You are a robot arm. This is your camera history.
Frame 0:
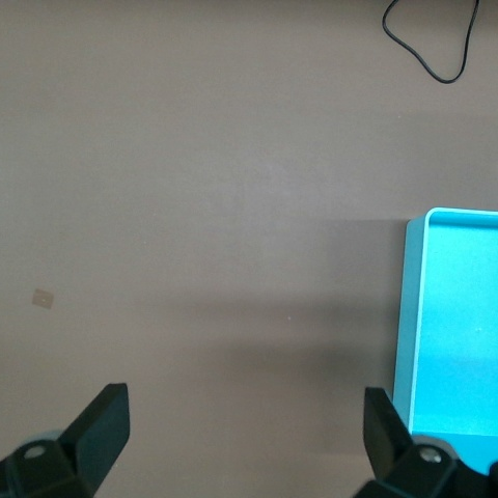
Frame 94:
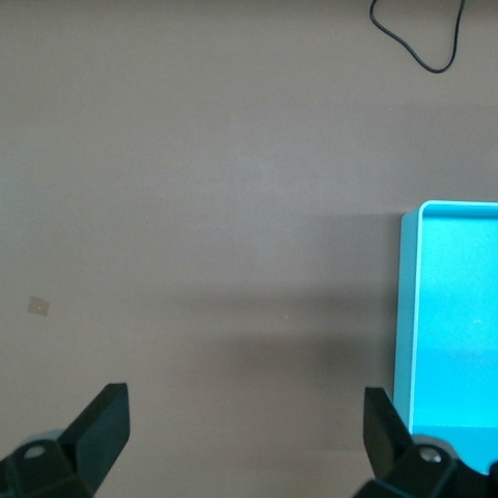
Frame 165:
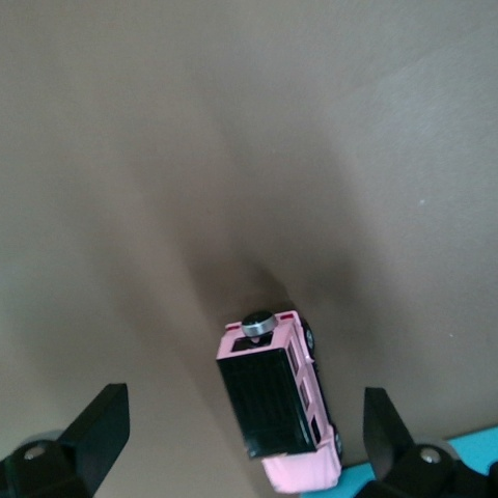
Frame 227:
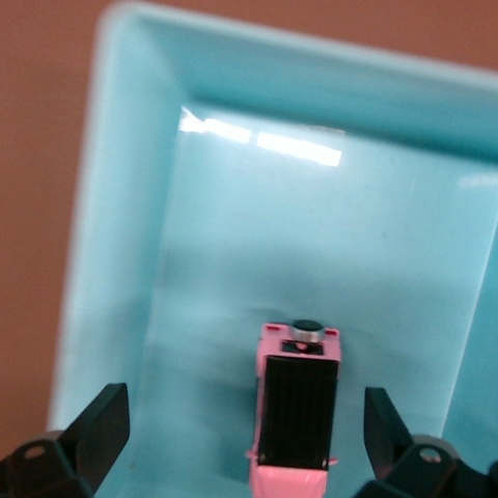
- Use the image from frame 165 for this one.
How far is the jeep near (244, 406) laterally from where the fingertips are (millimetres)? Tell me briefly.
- Roughly 6 millimeters to the left.
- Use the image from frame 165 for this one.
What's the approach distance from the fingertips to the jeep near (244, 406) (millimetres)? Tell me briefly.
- 49 millimeters along the approach axis.
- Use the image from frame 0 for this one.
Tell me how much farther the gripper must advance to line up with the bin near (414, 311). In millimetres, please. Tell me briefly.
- Around 309 millimeters to go.
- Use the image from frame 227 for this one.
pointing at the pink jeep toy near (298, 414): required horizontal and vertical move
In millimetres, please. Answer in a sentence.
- The move is 24 millimeters to the right and 43 millimeters down.
